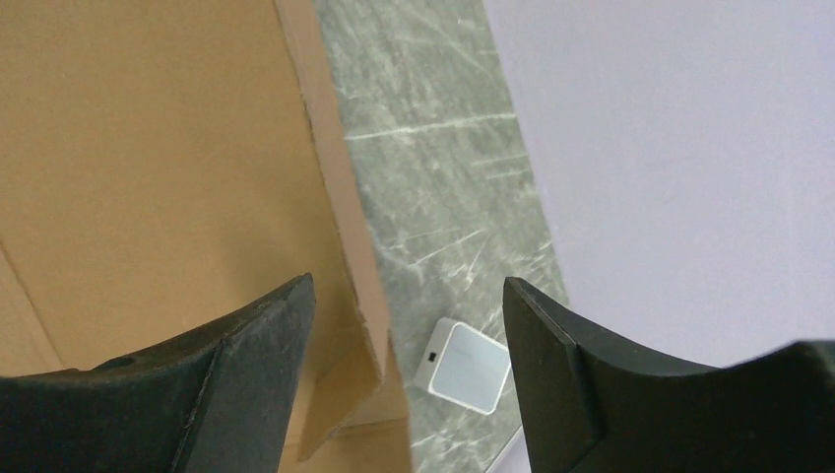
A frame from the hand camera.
Along where the gripper points, the separation between its tips and the cardboard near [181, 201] is 6 centimetres.
Relative to the jaws, the side-to-side position of the cardboard is 11 centimetres left.
